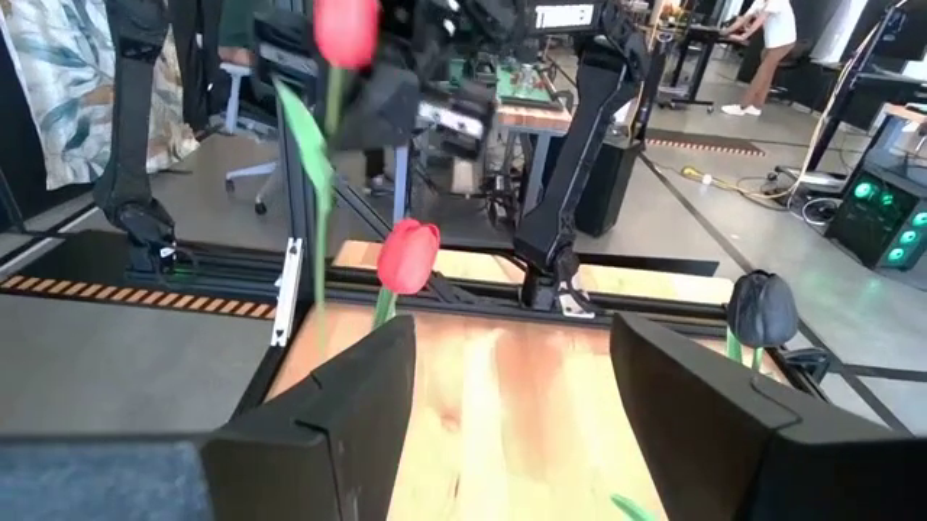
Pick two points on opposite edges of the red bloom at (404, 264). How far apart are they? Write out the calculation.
Physical size ≈ 4.4 cm
Opposite edges: (395, 291), (418, 224)
Apparent size = sqrt((418 - 395)^2 + (291 - 224)^2) = 71 px
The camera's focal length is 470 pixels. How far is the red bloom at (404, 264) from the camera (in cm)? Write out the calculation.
Distance from the camera = focal length * physical size / apparent size = 470 * 4.4 / 71 = 29.1 cm
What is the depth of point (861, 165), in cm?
308.7
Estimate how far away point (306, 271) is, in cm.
70.9
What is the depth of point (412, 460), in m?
0.514
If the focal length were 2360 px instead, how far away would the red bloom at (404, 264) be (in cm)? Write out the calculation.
Distance from the camera = focal length * physical size / apparent size = 2360 * 4.4 / 71 = 146.3 cm
